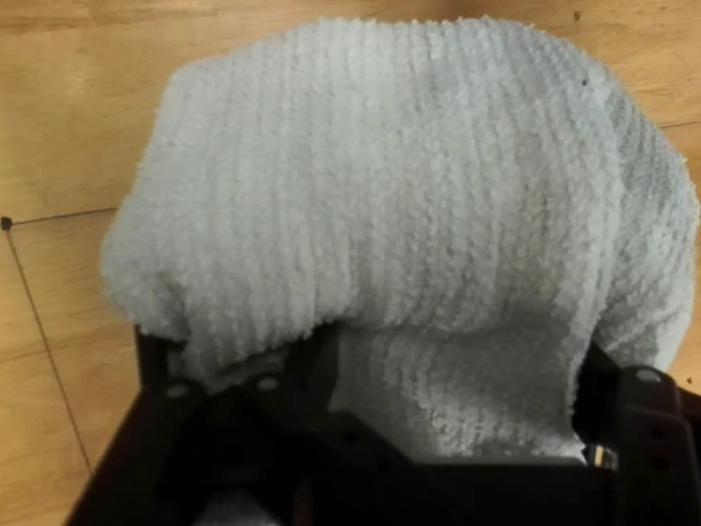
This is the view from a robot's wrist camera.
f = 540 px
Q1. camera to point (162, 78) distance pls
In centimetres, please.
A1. 23.5

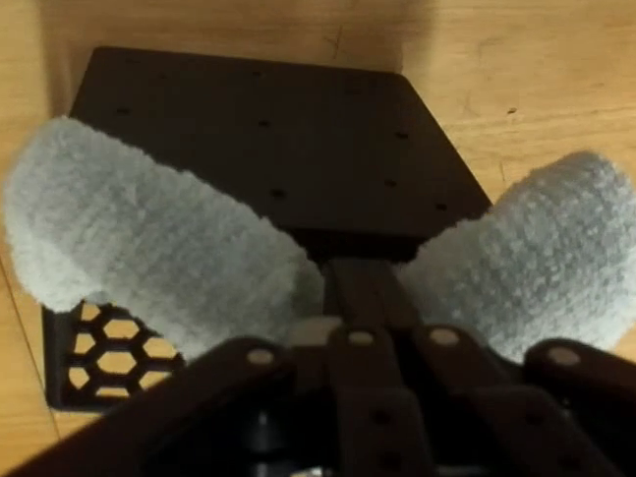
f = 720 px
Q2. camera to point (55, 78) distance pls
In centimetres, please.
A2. 30.0

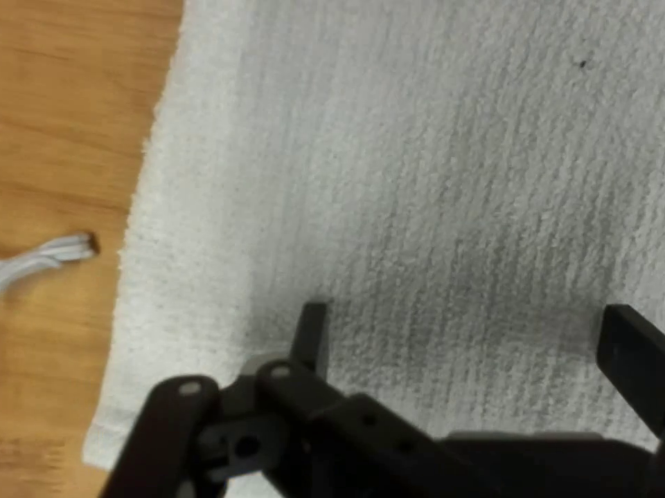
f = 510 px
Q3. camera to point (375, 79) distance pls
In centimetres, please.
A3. 14.8

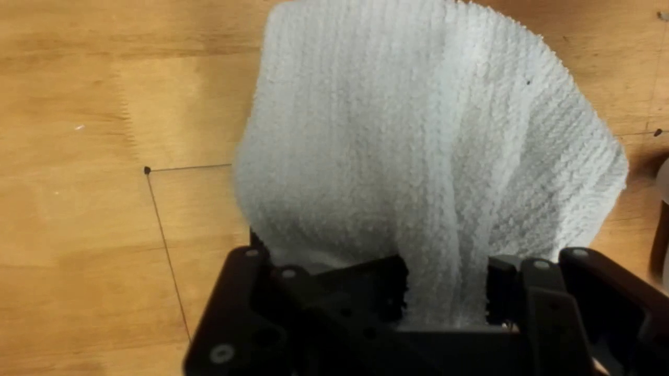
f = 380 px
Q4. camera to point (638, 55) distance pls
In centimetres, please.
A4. 27.7

